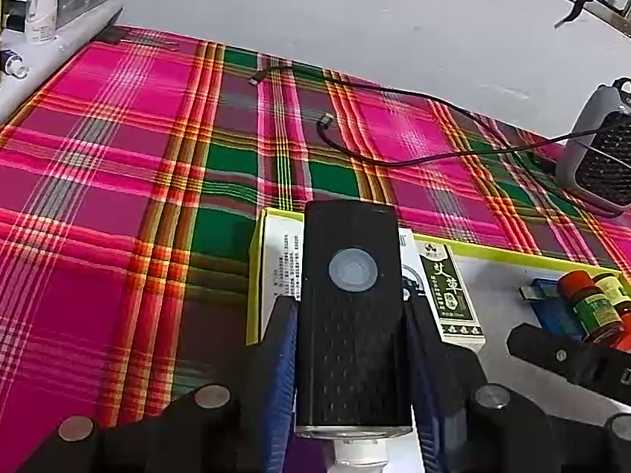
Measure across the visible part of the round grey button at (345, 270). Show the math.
Physical size ≈ 1.3 cm
Edges: (328, 270), (377, 270)
Apparent size = 377 - 328 = 49 px
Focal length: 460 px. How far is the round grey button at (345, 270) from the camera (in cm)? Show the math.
Depth = focal length · physical size / apparent size = 460 · 1.3 / 49 = 12.2 cm
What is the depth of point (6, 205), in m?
0.205
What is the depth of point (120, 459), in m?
0.063
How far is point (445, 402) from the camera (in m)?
0.078
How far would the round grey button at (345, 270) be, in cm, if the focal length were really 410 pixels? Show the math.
Depth = focal length · physical size / apparent size = 410 · 1.3 / 49 = 10.9 cm
